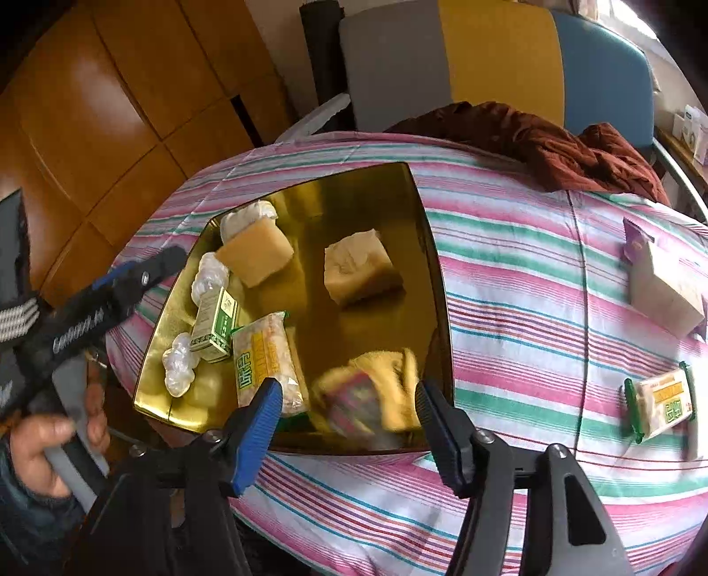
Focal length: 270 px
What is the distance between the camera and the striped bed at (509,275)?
Around 0.215 meters.
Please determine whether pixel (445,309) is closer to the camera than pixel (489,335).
yes
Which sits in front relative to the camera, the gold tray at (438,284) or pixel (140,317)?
The gold tray at (438,284) is nearer.
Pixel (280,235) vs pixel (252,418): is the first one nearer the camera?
no
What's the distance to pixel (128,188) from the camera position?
Maybe 0.618 meters.
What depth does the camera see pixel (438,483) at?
I'd say 0.147 meters.
